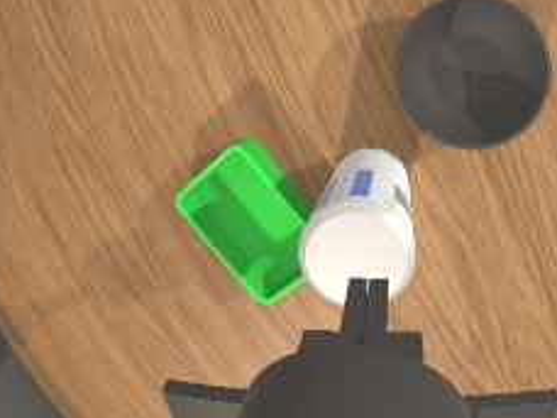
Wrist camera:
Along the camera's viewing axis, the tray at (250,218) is 34.6 centimetres out.
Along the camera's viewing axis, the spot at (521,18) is 22.8 centimetres out.
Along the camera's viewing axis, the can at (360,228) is 18.9 centimetres out.
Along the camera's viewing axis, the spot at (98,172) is 37.4 centimetres out.
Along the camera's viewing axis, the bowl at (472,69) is 27.0 centimetres out.
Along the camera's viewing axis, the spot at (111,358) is 44.4 centimetres out.
